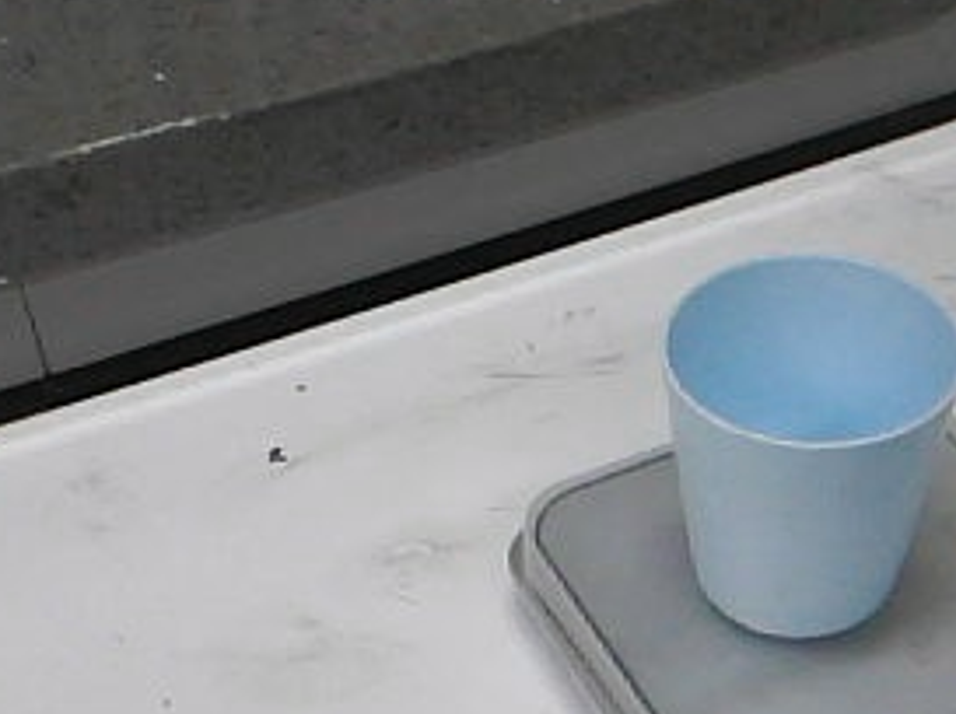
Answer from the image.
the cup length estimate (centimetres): 9.9
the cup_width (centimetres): 6.3
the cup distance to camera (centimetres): 46.1
